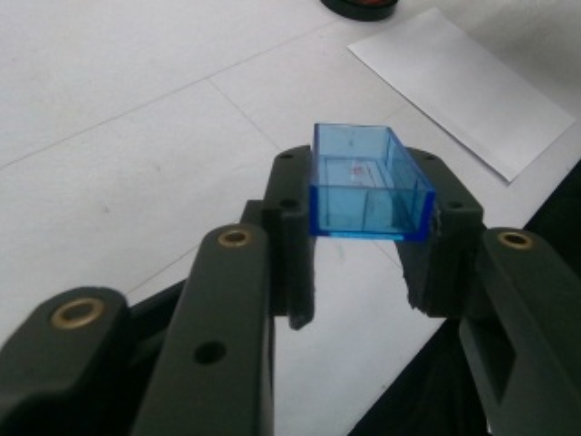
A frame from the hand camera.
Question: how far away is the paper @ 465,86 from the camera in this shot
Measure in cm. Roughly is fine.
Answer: I'd say 28 cm.

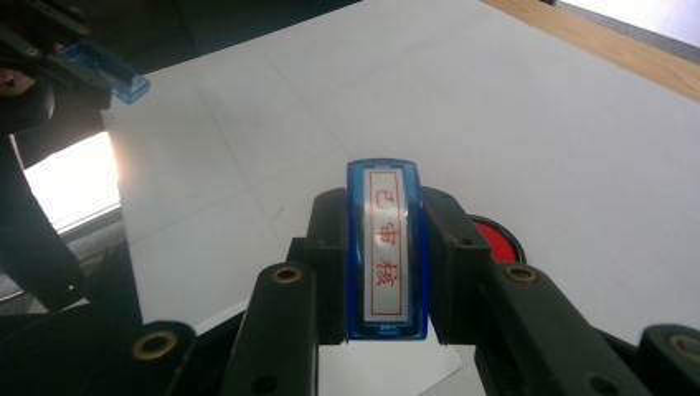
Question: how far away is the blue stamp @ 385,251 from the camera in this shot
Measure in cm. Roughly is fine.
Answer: I'd say 9 cm.

